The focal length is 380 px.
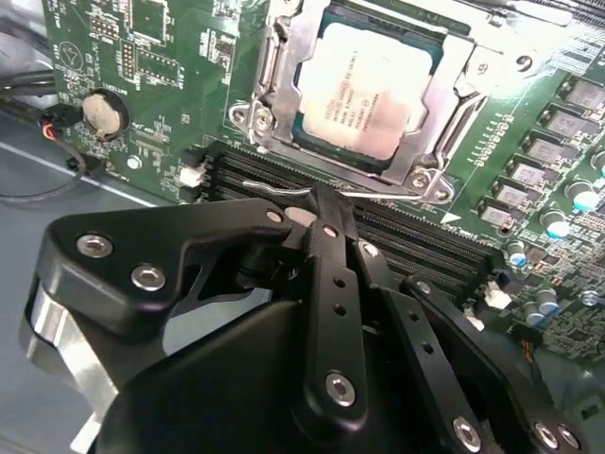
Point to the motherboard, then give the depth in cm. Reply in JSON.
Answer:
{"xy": [171, 57], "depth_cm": 15.9}

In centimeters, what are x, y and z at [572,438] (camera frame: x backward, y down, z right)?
(-8.3, 4.8, 6.1)

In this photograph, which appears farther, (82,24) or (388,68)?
(82,24)

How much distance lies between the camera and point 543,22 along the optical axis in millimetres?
117

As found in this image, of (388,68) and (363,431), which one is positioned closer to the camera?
(363,431)

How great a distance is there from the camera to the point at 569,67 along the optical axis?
122mm

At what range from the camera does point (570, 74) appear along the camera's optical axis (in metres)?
0.123

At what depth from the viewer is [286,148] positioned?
6.53 inches

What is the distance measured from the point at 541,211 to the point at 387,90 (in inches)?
3.25

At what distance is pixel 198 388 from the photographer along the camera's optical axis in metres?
0.061

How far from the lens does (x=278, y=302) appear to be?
0.090m

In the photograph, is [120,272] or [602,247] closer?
[120,272]

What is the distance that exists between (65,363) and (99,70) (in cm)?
14.6

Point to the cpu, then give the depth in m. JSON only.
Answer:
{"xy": [368, 87], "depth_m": 0.136}

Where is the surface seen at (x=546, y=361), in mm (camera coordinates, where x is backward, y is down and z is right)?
(-191, 71, 127)

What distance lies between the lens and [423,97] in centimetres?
13.4

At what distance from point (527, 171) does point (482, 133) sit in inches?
0.86

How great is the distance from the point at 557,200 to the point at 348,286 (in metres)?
0.108

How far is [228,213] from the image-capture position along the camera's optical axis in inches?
4.13
